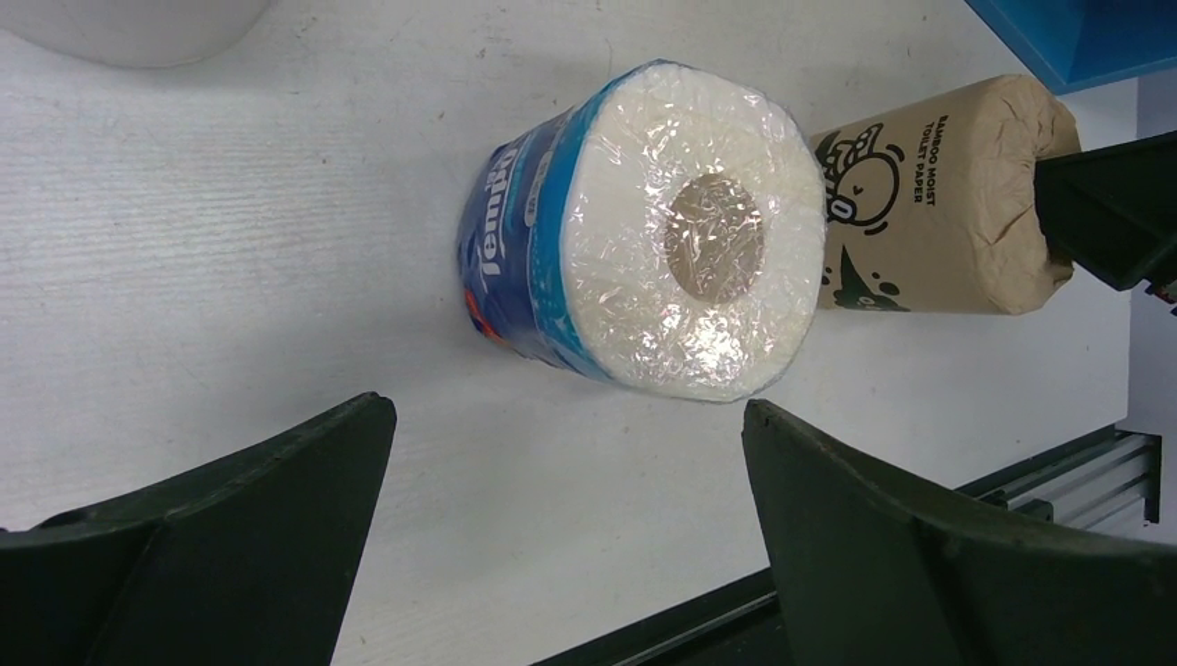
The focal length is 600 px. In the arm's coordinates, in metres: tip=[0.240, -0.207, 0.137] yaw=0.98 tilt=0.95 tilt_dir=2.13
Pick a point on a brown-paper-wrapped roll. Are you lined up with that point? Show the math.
Brown-paper-wrapped roll: at (937, 242)
Where the gripper would land if lowered vertically: (431, 366)
Offset right in the image ≈ 0.185 m
Offset up in the image ≈ 0.055 m
Image right, in the arm's axes = (cos(yaw), sin(yaw)) = (cos(0.98), sin(0.98)) = (0.557, 0.830)
Image up, in the arm's axes = (-sin(yaw), cos(yaw)) = (-0.830, 0.557)
Move = offset right * image right + offset up * image up = 0.185 * (0.557, 0.830) + 0.055 * (-0.830, 0.557) = (0.057, 0.184) m
Goal = tip + move = (0.240, -0.207) + (0.057, 0.184) = (0.297, -0.023) m
Distance to move = sqrt(0.057^2 + 0.184^2) = 0.193 m
Lined up (within 0.02 m)? 0.193 >= 0.02, so no
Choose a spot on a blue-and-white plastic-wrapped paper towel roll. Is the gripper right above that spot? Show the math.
Blue-and-white plastic-wrapped paper towel roll: at (643, 235)
Where the gripper would land if lowered vertically: (431, 366)
Offset right in the image ≈ 0.033 m
Offset up in the image ≈ 0.048 m
Image right, in the arm's axes = (cos(yaw), sin(yaw)) = (cos(0.98), sin(0.98)) = (0.557, 0.830)
Image up, in the arm's axes = (-sin(yaw), cos(yaw)) = (-0.830, 0.557)
Move = offset right * image right + offset up * image up = 0.033 * (0.557, 0.830) + 0.048 * (-0.830, 0.557) = (-0.021, 0.054) m
Goal = tip + move = (0.240, -0.207) + (-0.021, 0.054) = (0.219, -0.153) m
Distance to move = sqrt((-0.021)^2 + 0.054^2) = 0.058 m
Lined up (within 0.02 m)? 0.058 >= 0.02, so no
